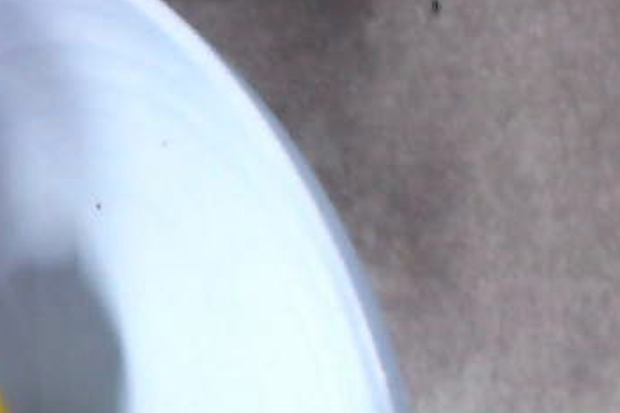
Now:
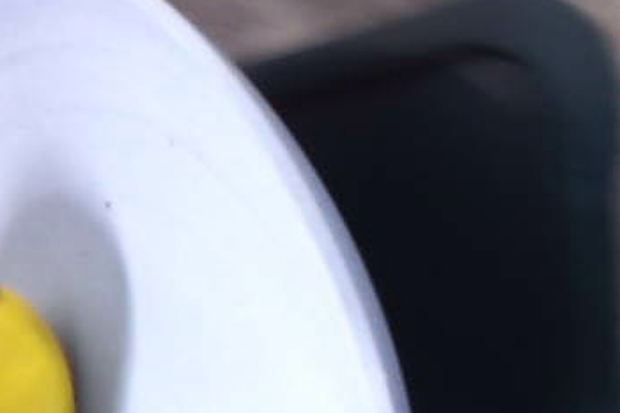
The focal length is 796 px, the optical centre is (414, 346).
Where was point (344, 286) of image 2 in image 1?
moved
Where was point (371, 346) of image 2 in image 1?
moved
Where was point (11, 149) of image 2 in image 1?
out of view
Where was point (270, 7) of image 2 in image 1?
out of view
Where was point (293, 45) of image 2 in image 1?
out of view
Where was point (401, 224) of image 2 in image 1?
out of view
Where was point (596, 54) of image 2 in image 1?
out of view
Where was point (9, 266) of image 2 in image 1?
out of view
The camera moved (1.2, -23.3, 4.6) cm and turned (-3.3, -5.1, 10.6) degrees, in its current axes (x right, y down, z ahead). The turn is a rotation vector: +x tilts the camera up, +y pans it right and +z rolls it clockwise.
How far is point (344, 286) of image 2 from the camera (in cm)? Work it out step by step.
Same point in image 1: it moved, so can't triangulate
Estimated depth ≈ 10.9 cm
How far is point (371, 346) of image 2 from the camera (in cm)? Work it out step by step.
Same point in image 1: it moved, so can't triangulate
Estimated depth ≈ 10.9 cm
